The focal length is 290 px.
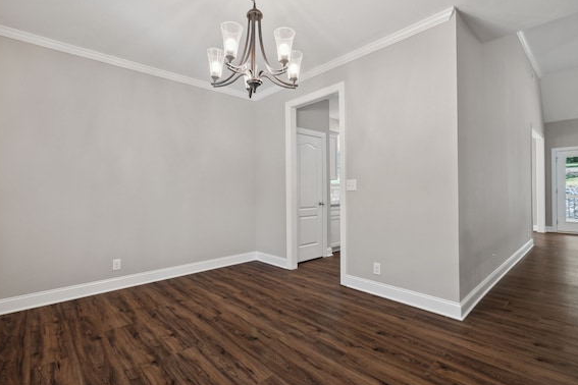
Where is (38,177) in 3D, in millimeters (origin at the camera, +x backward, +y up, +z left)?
(-2932, 154, 2632)

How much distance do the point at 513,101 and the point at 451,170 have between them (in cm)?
275

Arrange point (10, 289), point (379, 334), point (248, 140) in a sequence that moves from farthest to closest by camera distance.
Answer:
point (248, 140), point (10, 289), point (379, 334)

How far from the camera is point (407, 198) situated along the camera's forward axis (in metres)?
3.02

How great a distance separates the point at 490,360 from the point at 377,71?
282 cm

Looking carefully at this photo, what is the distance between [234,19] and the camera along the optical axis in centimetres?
278

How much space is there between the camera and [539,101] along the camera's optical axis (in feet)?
22.4

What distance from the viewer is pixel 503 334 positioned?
2.36 meters

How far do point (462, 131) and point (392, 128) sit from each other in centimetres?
64

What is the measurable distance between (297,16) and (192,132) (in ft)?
7.18

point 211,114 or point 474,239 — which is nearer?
point 474,239

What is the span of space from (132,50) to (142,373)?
10.8 ft

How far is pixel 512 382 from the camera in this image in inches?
69.6

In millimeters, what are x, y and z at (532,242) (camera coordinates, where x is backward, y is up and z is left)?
(-5836, -1004, -4815)

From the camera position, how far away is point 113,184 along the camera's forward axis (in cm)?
342

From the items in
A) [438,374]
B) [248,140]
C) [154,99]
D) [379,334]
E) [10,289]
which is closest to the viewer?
[438,374]

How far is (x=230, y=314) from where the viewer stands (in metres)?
2.73

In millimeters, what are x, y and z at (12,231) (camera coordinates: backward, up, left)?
(-2782, -393, 2767)

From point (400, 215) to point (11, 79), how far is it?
13.8 feet

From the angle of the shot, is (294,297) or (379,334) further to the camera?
(294,297)

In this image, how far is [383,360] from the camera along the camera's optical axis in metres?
2.00

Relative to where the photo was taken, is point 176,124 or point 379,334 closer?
point 379,334

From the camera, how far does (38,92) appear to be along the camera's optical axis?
2955 millimetres
